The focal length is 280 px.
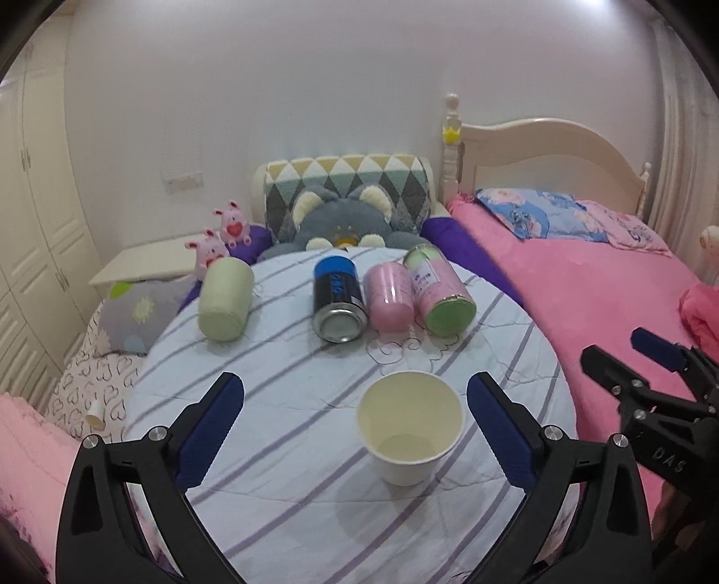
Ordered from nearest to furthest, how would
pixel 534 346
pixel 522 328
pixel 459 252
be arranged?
pixel 534 346 < pixel 522 328 < pixel 459 252

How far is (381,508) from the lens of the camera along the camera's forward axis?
0.570 ft

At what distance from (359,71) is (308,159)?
0.454 m

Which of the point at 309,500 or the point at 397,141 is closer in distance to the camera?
the point at 309,500

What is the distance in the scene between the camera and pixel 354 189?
975 mm

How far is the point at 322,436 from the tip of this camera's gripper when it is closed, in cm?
14.4

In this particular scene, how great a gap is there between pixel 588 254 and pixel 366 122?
3.478ft

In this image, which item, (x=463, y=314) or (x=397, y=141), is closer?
(x=463, y=314)

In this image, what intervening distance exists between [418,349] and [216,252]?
2.010 feet

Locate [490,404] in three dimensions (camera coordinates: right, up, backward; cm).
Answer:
(5.0, -4.0, -8.7)

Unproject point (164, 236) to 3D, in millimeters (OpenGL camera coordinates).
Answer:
(-1079, 340, -1294)

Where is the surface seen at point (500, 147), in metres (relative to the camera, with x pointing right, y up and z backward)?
(0.686, 0.692, -1.025)

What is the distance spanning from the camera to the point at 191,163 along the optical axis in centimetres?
107.4

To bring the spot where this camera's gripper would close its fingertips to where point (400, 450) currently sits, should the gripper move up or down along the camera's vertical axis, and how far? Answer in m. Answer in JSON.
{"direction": "down", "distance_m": 0.103}

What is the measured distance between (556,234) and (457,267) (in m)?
0.798

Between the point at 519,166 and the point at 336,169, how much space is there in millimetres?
898

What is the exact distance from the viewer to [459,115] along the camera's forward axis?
98.0cm

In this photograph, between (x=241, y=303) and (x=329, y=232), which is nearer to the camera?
(x=241, y=303)

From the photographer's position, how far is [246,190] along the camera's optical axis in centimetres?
119.3

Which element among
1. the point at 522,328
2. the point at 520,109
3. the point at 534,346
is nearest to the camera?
the point at 534,346

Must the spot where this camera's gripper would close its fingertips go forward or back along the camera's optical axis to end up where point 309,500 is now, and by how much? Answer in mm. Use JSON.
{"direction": "forward", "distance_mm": 50}

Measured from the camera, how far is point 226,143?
1.039m

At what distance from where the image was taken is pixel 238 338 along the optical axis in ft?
1.124

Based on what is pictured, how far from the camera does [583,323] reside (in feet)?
1.689

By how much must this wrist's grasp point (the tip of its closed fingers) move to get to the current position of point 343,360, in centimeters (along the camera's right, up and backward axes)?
(-1.1, -3.9, -18.0)

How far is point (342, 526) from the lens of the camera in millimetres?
161

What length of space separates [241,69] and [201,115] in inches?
11.18
